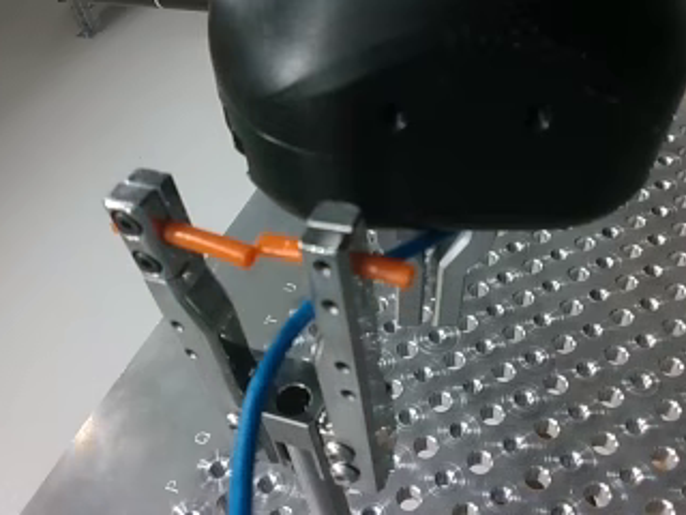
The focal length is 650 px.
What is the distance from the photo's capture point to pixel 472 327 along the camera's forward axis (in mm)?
280

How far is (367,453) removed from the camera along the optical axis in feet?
0.33

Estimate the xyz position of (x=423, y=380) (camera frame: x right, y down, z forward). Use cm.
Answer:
(3.3, 5.1, 26.4)

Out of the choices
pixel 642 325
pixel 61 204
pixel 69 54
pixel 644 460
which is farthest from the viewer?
pixel 69 54

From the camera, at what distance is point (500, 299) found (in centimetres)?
28.9

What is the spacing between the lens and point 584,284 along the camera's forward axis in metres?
0.29

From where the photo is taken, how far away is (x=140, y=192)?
8.5 cm

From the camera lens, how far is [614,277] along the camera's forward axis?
0.29 m

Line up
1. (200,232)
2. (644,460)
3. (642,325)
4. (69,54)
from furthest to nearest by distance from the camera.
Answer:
1. (69,54)
2. (642,325)
3. (644,460)
4. (200,232)

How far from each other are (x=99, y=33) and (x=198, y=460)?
2.21 metres

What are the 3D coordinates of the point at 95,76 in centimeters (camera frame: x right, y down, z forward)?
(-72.3, -53.0, 198.3)

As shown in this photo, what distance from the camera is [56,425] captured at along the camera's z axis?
1.19m

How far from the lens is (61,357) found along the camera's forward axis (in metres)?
1.29

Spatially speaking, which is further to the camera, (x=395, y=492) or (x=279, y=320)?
(x=279, y=320)

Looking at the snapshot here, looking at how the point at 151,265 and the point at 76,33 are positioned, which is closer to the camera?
the point at 151,265

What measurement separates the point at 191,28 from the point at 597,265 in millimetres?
2022

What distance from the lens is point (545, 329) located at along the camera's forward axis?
273mm

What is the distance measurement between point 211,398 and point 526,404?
12.5 cm

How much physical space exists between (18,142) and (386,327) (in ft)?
5.91

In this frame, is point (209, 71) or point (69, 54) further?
point (69, 54)

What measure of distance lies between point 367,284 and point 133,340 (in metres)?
1.29

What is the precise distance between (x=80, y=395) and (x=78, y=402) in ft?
0.04

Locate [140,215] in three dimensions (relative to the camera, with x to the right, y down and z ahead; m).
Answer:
(-0.026, -0.005, 0.085)
